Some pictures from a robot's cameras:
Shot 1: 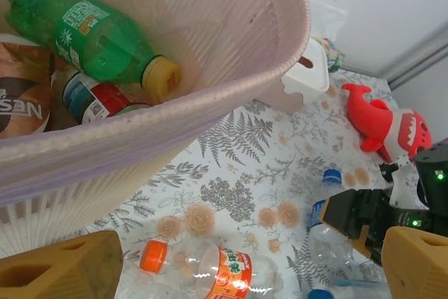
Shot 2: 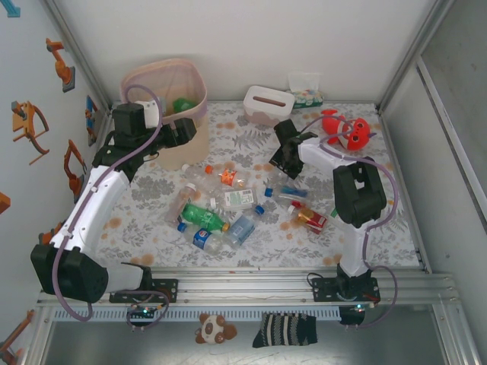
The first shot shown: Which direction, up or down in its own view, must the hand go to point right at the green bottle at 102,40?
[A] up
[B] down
[A]
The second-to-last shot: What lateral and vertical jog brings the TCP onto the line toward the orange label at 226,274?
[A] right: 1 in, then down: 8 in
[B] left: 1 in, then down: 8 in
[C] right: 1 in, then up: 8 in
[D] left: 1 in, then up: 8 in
[B]
